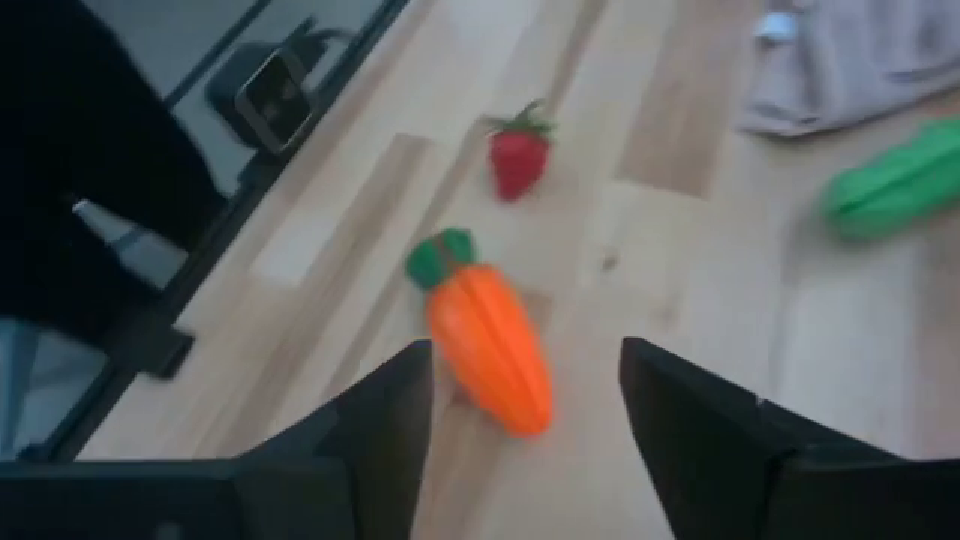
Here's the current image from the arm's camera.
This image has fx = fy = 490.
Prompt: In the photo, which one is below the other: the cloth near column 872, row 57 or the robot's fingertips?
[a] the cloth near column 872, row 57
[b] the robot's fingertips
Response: [b]

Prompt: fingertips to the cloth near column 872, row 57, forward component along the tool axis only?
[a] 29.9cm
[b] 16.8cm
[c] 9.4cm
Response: [b]

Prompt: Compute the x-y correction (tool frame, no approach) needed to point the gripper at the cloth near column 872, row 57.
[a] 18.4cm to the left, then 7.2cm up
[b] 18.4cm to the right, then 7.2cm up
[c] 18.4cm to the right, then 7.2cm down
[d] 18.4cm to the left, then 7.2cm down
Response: [b]

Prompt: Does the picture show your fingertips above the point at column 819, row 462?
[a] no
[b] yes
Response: [b]

